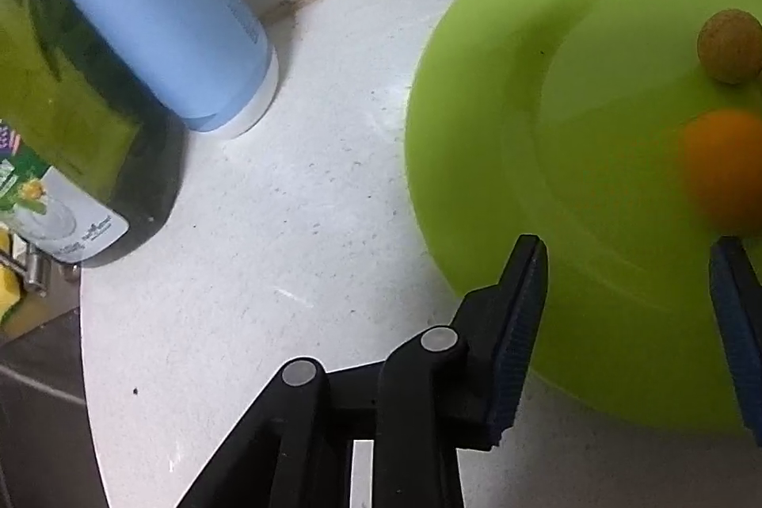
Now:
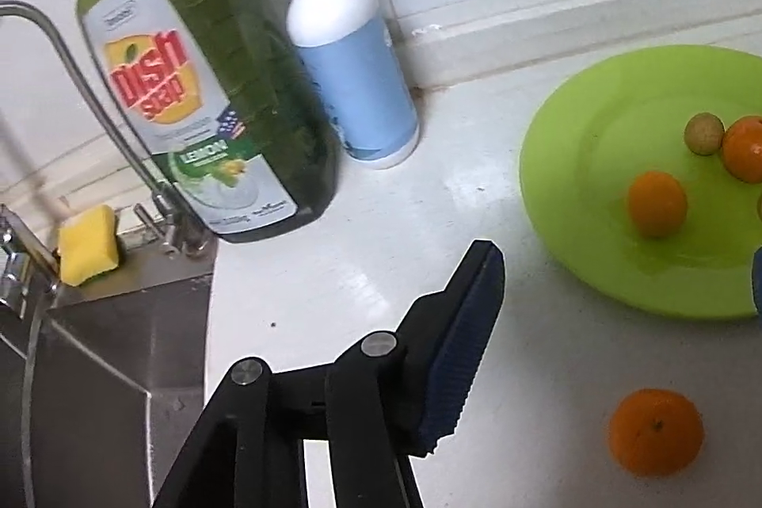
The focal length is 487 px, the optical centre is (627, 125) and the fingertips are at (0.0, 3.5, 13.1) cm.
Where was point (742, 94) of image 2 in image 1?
out of view
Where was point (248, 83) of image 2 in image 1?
[11, 71]
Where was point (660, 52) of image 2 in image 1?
out of view
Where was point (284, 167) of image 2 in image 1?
[97, 173]
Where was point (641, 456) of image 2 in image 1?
out of view
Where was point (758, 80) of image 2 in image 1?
out of view
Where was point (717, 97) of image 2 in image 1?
out of view
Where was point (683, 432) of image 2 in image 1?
out of view
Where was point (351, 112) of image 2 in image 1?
[160, 66]
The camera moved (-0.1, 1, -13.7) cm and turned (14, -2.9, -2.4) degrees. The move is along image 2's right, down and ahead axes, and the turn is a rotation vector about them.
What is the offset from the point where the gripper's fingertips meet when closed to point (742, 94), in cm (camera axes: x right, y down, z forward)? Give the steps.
In image 1: out of view, so can't triangulate
Estimated depth ≈ 35.0 cm
Right of the camera ≈ 8.4 cm
Down from the camera ≈ -2.3 cm
Offset = (right, down, depth) - fingertips = (8.4, -2.3, 35.0) - (0.0, 3.5, 13.1) = (8.4, -5.8, 21.9) cm
Between the fingers? no
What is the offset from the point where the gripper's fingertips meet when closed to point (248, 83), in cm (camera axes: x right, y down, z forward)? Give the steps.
In image 1: (11, 71)
Lens distortion: too large to triangulate
Estimated depth ≈ 20.6 cm
Right of the camera ≈ -20.7 cm
Down from the camera ≈ -2.3 cm
Offset = (right, down, depth) - fingertips = (-20.7, -2.3, 20.6) - (0.0, 3.5, 13.1) = (-20.7, -5.8, 7.5) cm
Between the fingers? no
